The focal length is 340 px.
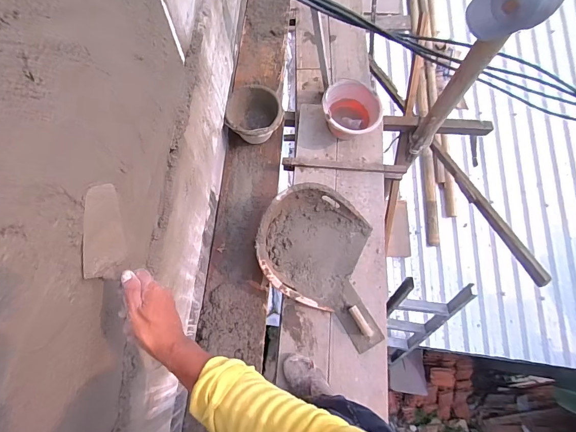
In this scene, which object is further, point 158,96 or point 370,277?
point 370,277

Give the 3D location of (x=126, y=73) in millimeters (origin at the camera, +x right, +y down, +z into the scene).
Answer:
(-277, -243, 551)

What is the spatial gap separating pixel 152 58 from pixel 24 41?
33.9 centimetres

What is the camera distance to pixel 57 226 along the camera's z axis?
16.62 inches

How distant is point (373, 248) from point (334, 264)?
0.557 feet

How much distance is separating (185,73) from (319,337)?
1.019m

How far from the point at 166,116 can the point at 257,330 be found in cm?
89.7

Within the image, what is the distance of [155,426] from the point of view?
84.9 centimetres

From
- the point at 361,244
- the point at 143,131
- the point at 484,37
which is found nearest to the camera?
the point at 143,131

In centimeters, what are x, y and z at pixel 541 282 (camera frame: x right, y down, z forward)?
(88.9, 22.9, 128.6)

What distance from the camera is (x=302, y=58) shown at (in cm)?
173.8

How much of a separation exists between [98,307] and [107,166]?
0.226m

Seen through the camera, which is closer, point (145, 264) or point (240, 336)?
point (145, 264)

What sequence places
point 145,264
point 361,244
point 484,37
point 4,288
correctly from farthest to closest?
point 361,244
point 484,37
point 145,264
point 4,288

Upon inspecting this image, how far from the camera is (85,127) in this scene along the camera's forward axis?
0.461 metres

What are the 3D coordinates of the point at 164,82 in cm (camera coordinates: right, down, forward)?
(-27.8, -30.1, 73.1)

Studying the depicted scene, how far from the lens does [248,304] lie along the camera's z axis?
4.498 feet

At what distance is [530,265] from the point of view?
128.5 cm

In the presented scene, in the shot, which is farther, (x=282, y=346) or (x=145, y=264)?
(x=282, y=346)

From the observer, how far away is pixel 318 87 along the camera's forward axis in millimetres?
1686

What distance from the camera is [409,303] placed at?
8.762ft

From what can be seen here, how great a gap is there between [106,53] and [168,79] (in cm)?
27.6

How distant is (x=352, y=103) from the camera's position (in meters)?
1.481
